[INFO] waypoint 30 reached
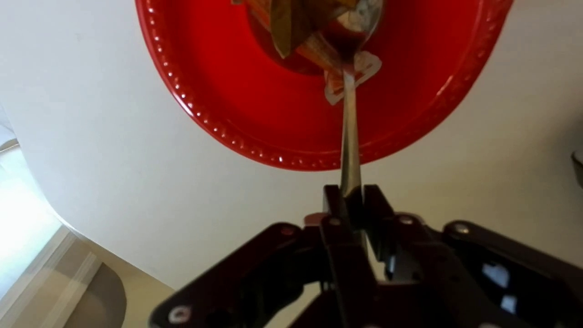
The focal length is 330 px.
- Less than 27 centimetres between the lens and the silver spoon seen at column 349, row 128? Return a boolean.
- true
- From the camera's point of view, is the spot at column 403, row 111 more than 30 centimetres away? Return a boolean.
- false
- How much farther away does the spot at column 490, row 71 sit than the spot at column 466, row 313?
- ~11.7 centimetres
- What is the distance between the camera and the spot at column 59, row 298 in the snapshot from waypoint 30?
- ~68.0 centimetres
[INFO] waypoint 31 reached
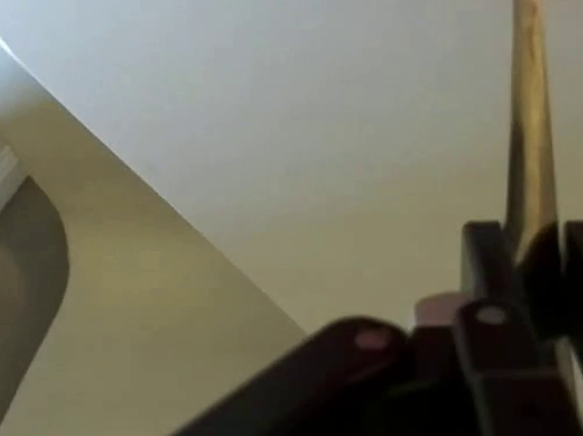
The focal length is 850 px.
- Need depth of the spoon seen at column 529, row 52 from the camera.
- ~15.5 centimetres
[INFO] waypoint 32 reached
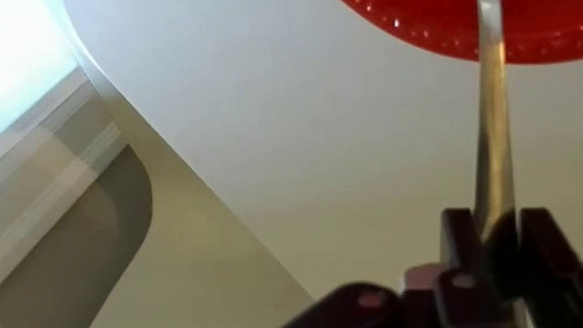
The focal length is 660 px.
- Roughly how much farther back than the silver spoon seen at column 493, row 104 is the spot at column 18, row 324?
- ~64.5 centimetres
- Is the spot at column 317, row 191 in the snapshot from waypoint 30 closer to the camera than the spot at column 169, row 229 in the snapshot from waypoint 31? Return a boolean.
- true
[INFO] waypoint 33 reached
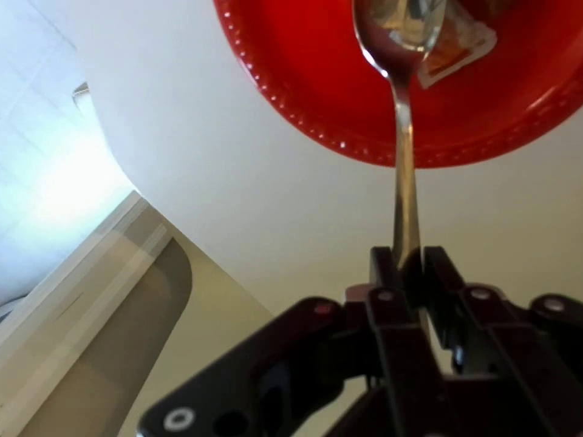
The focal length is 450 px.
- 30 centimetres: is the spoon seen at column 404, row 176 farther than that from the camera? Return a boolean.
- false
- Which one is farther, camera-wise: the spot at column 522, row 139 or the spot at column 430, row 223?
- the spot at column 430, row 223
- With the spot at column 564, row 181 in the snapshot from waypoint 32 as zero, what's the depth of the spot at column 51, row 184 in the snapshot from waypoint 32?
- ~58.9 centimetres
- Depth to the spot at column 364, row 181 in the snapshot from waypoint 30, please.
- ~23.5 centimetres
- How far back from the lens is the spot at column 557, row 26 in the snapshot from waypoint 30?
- ~17.7 centimetres
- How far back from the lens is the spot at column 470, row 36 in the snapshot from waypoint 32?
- ~20.5 centimetres
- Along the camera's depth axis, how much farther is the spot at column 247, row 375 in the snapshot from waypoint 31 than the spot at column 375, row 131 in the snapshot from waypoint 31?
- ~37.1 centimetres
